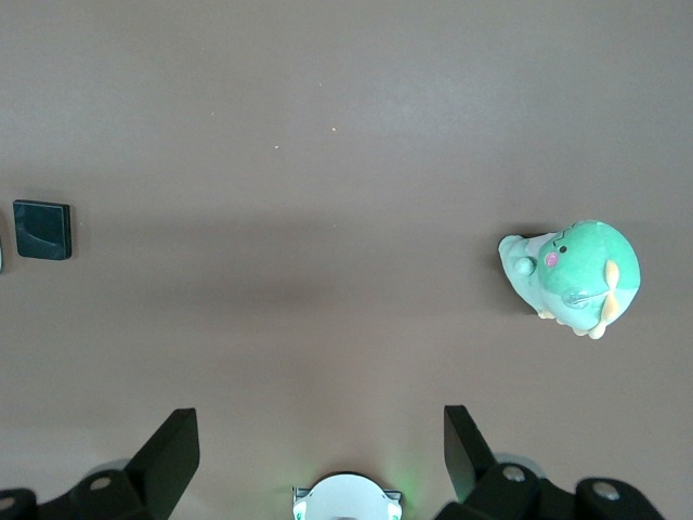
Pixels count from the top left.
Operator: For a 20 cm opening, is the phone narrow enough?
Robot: yes
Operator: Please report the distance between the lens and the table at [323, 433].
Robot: In this image, the depth of the table is roughly 69.9 cm.
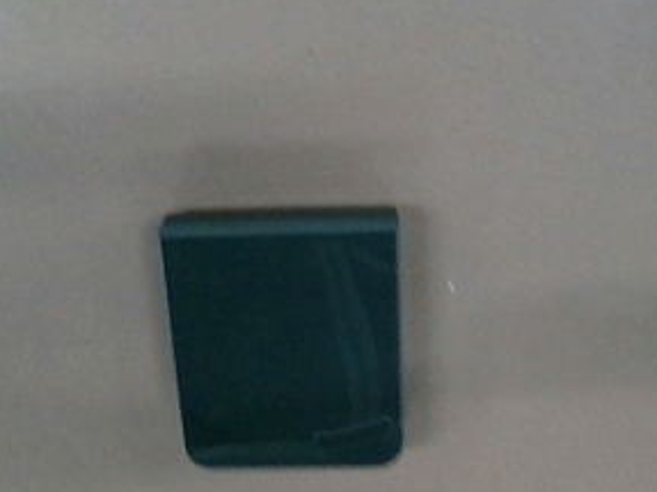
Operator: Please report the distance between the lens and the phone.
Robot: In this image, the depth of the phone is roughly 27.0 cm.
